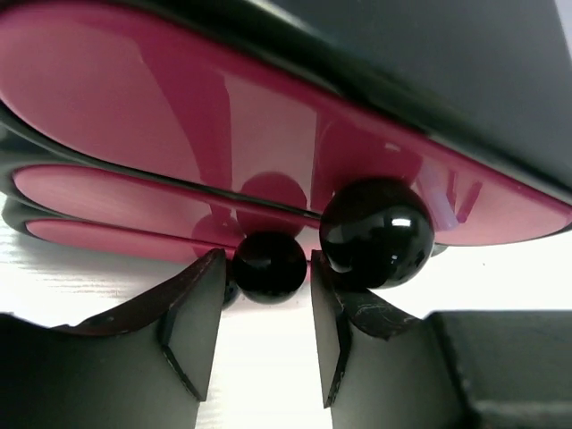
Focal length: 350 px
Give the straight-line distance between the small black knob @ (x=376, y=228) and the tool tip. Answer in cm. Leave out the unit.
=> 7
